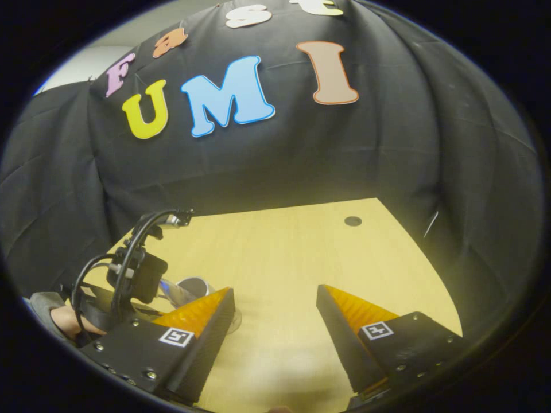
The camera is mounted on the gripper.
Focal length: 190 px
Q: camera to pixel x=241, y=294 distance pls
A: 36.6 cm
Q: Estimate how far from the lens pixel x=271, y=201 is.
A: 72.2 cm
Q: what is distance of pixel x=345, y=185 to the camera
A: 63.6 cm
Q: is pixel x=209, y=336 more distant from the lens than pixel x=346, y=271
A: no
